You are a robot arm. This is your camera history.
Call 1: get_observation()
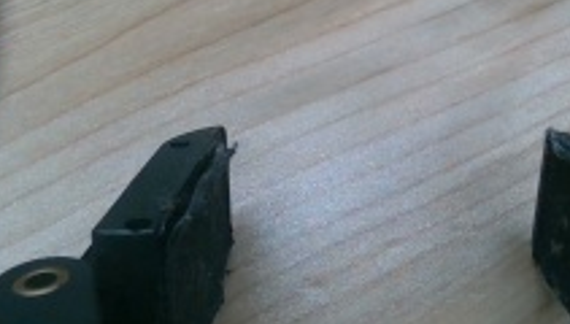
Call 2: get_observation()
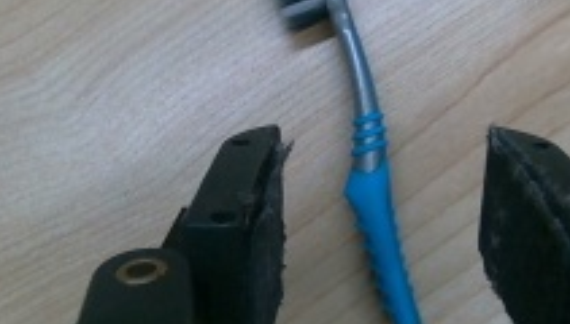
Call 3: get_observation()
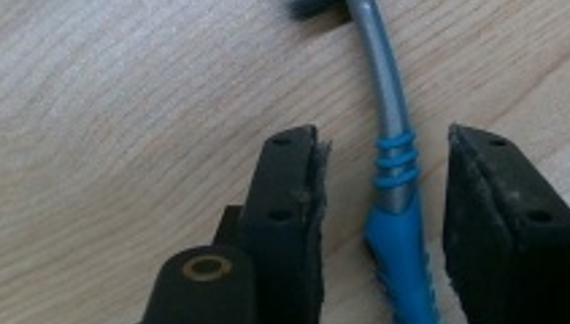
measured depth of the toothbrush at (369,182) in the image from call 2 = 5.3 in
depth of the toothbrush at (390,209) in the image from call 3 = 4.3 in
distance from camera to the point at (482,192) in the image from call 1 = 4.4 in
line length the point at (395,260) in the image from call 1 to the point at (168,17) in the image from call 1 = 3.0 in
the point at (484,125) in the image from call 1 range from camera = 4.6 in
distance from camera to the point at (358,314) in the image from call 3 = 4.7 in
